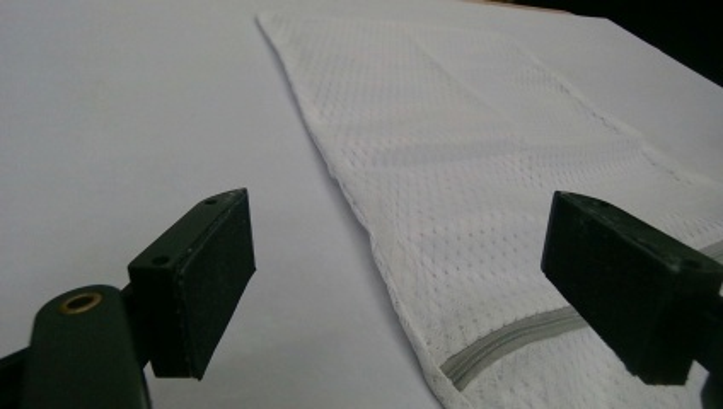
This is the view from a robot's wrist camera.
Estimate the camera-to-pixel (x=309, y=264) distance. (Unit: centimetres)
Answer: Approx. 18.2 centimeters.
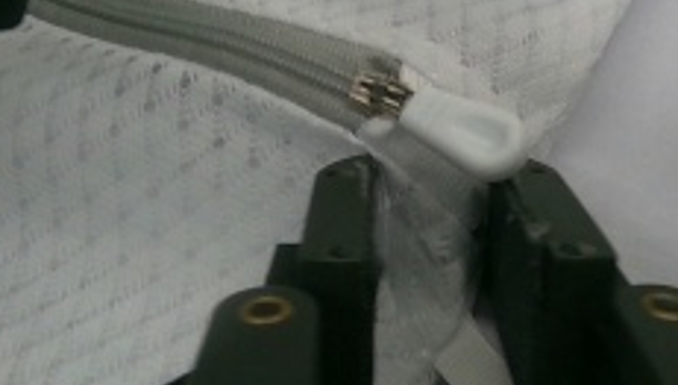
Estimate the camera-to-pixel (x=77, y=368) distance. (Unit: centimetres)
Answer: Approx. 10.6 centimeters.
